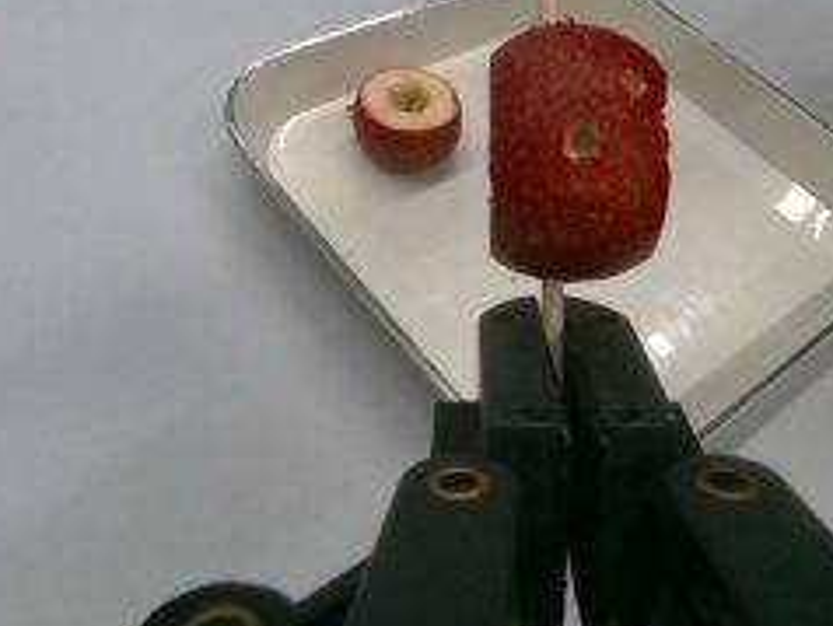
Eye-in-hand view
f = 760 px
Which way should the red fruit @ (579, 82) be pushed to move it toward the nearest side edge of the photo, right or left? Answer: Right
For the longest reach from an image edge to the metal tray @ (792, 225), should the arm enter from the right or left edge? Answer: Left
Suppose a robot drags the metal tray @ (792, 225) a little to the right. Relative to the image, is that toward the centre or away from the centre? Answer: Away from the centre
